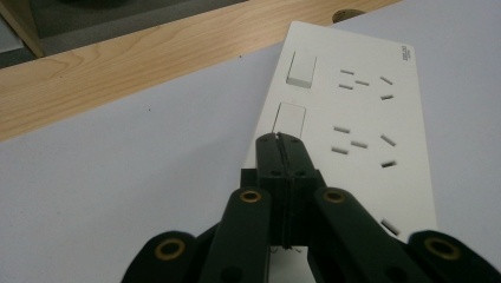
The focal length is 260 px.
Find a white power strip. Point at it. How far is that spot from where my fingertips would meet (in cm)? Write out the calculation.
Where the fingertips would meet: pixel (272, 158), depth ≈ 11.4 cm
White power strip: pixel (343, 103), depth ≈ 13.8 cm
Ahead = object depth − fingertip depth = 13.8 − 11.4 = 2.4 cm
Right of the fingertips ≈ 4.0 cm
Down from the fingertips ≈ -2.8 cm
Straight-line distance = √(ahead² + right² + down²) = √(2.4² + 4.0² + (-2.8)²) = 5.4 cm
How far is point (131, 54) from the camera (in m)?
0.219
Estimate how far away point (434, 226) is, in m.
0.102
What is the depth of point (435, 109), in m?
0.174
